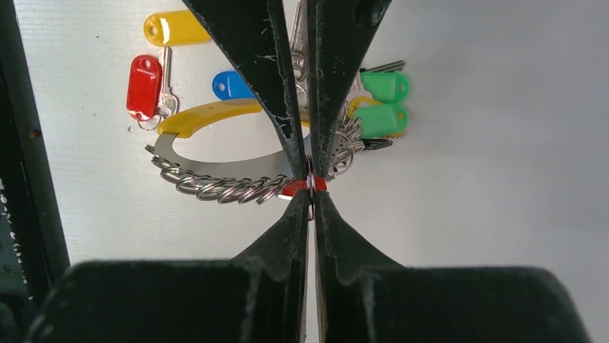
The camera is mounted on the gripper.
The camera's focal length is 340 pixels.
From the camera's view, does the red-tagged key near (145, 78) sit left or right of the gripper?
Left

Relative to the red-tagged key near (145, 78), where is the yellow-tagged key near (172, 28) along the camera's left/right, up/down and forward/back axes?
2.5 centimetres right, 3.2 centimetres up, 1.2 centimetres back

